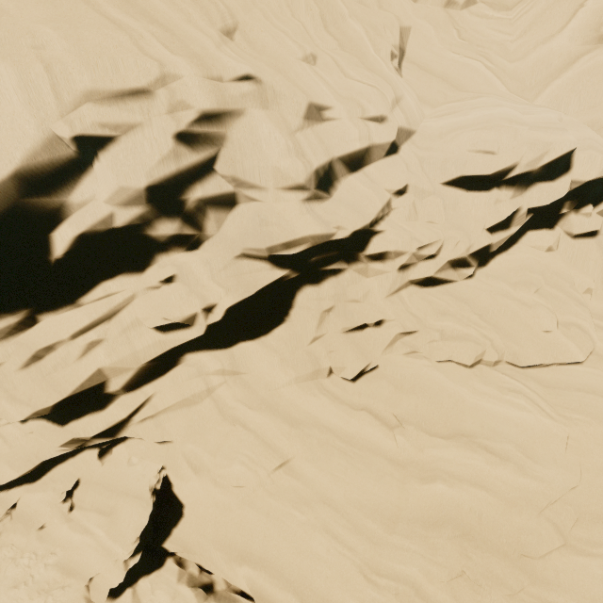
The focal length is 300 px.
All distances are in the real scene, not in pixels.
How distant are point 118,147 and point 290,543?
11.8 metres

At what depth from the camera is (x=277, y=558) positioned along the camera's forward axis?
356 inches

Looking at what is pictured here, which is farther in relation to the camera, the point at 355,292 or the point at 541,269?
the point at 541,269

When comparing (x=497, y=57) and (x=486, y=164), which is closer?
(x=486, y=164)

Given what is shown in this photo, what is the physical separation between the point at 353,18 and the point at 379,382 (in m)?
13.1

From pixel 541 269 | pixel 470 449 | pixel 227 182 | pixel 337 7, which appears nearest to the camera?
pixel 227 182

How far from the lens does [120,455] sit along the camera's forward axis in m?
11.3

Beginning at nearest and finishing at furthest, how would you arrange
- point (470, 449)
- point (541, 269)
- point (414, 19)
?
point (470, 449) < point (541, 269) < point (414, 19)

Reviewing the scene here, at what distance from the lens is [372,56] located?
10.5 meters

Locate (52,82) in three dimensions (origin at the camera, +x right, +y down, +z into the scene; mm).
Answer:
(-5066, -4453, 6129)

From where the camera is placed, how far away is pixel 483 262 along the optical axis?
38.5 ft

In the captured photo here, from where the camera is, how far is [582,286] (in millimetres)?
11539

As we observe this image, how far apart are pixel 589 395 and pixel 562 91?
10.8m

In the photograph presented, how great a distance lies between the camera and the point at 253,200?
8.29 m

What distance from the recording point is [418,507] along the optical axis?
941cm

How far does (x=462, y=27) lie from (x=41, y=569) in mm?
25127

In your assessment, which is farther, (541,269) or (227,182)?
(541,269)

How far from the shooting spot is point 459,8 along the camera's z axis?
41.3 ft

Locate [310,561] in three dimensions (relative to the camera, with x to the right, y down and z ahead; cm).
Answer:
(27, 774, 899)

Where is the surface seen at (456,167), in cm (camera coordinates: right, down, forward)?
(502, -435, 977)

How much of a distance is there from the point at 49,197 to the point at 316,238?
6520 millimetres

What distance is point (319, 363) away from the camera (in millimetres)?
10984

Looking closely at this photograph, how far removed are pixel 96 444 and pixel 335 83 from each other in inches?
588
